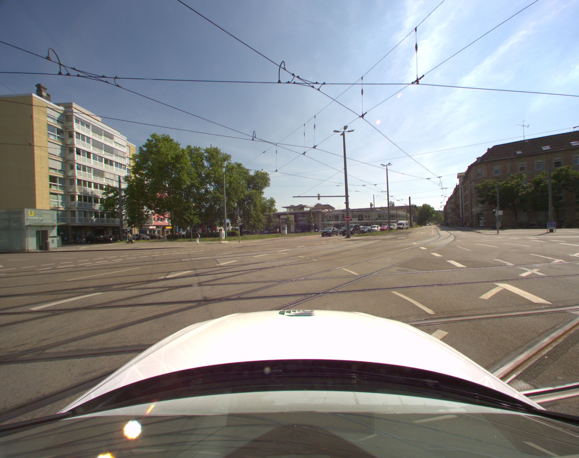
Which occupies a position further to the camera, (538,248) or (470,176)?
(470,176)

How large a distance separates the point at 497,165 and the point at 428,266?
6124 centimetres

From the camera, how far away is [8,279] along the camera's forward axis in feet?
28.2

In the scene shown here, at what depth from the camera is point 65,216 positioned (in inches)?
1456

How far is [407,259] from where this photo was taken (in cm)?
950

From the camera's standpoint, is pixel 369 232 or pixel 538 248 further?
pixel 369 232

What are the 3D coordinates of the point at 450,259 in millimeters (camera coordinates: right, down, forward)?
(6427, 1302, 8863)

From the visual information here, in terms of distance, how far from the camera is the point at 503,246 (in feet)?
41.8

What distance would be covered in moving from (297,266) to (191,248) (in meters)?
16.4

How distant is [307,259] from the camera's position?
10534 mm

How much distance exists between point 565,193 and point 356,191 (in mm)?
49582

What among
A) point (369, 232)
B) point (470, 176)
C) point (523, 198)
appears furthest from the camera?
point (470, 176)

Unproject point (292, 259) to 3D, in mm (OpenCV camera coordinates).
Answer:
(-26, 1565, 10708)

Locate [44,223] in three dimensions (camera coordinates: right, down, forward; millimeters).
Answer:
(-26031, -461, 22604)

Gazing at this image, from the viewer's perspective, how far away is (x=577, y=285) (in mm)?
5025

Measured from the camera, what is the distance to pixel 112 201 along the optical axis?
118 feet

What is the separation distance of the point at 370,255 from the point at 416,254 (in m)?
2.30

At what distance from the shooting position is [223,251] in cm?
1656

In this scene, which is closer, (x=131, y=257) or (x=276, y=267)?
(x=276, y=267)

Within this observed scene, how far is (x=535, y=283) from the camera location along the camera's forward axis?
5277mm

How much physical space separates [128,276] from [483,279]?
451 inches

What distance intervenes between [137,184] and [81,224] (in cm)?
1207

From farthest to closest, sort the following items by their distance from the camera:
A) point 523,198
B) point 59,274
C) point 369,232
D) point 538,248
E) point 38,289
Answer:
point 523,198, point 369,232, point 538,248, point 59,274, point 38,289
